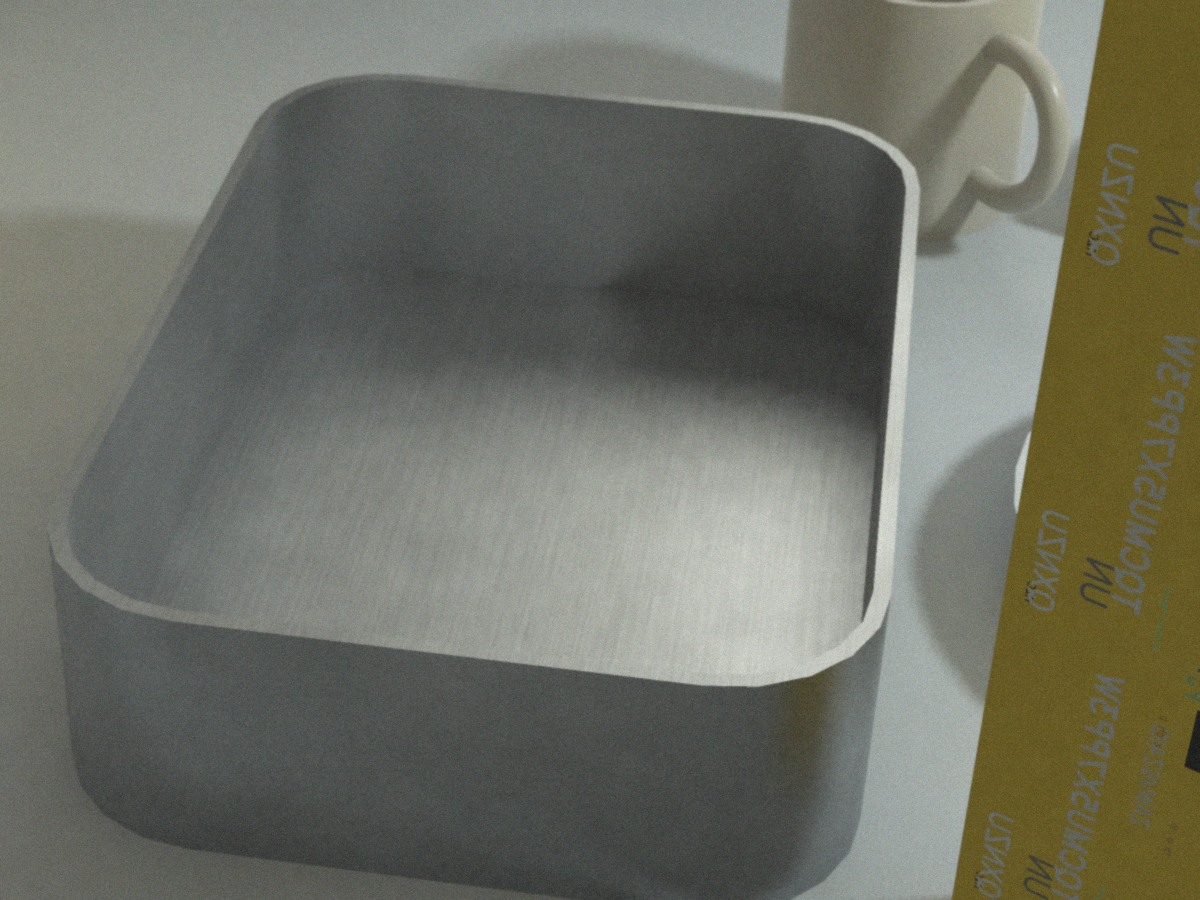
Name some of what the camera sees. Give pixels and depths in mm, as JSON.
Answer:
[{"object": "mug", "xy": [936, 97], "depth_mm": 804}]

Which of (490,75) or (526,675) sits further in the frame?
(490,75)

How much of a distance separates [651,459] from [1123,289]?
29.9cm

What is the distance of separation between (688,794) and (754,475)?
17.5cm

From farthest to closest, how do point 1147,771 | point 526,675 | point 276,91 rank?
1. point 276,91
2. point 526,675
3. point 1147,771

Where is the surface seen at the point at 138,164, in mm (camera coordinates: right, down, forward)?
(-158, -98, 858)

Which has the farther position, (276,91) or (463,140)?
(276,91)

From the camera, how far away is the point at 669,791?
0.562m

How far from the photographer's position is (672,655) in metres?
0.654

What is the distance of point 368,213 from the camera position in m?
0.791

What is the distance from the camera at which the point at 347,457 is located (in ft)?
2.360

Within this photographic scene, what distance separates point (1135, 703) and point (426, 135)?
36.5 centimetres

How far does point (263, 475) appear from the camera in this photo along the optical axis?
711mm

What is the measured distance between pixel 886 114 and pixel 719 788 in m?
0.316

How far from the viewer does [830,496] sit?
0.713 metres

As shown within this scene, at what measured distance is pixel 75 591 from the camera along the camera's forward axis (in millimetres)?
565

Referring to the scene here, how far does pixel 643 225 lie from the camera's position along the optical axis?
783mm

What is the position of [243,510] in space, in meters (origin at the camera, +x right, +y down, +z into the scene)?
(-0.099, 0.017, 0.697)
